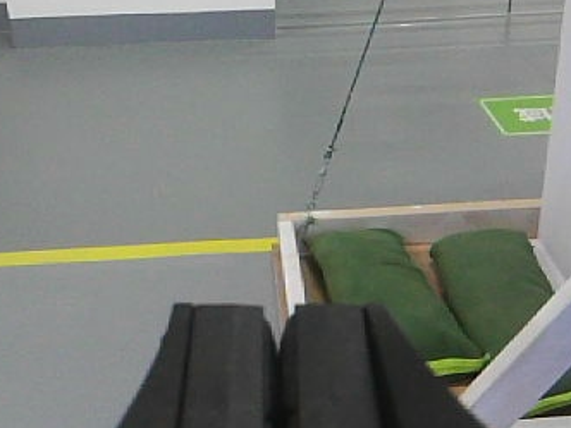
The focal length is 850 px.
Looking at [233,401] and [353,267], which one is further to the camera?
[353,267]

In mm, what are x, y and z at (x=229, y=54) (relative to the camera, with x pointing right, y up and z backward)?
(-202, 576, -3016)

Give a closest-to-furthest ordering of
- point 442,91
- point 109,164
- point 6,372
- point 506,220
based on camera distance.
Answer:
point 6,372
point 506,220
point 109,164
point 442,91

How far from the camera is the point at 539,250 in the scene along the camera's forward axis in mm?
1748

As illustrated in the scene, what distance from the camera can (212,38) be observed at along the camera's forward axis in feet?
10.38

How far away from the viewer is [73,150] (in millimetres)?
2345

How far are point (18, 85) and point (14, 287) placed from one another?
124.2 cm

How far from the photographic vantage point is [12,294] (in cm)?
174.4

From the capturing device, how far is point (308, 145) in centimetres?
233.6

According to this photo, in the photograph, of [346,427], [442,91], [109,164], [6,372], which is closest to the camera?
[346,427]

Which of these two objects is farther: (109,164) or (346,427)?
(109,164)

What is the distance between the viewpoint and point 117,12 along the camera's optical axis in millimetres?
3109

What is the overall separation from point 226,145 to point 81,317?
0.82m

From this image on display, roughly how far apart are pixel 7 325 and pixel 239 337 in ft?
5.39

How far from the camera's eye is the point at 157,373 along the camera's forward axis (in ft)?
0.36

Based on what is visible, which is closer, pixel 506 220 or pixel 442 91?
pixel 506 220

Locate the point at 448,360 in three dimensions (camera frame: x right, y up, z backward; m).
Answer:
(0.266, -0.239, -1.427)

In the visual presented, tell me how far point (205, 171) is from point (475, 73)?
1.08 m

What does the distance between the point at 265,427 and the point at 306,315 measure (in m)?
0.02

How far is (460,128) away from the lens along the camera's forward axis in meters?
2.42

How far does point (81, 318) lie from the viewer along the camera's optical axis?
5.475 feet

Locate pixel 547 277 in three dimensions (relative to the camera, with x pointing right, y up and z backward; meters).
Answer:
(0.499, -0.120, -1.648)

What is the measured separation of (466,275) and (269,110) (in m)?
1.12
